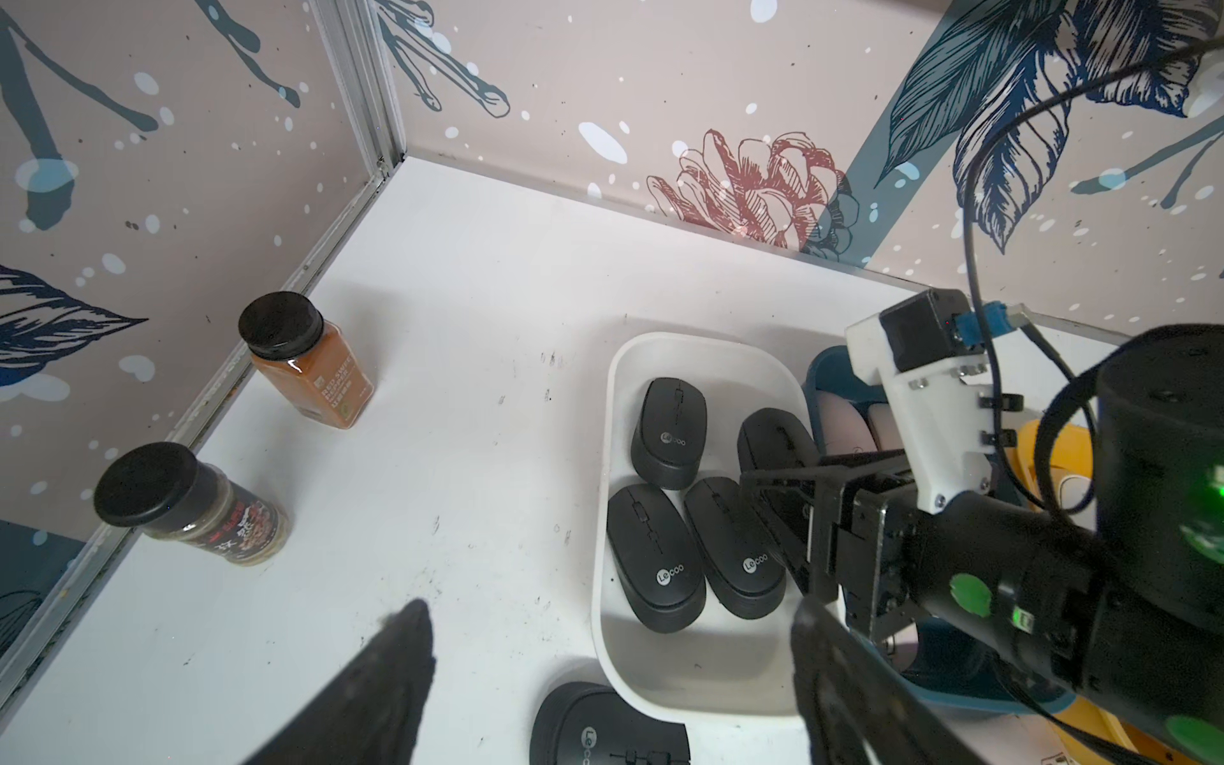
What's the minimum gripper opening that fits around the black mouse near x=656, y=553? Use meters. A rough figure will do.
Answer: approx. 0.06 meters
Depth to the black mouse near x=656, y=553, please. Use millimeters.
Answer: approx. 304 millimeters
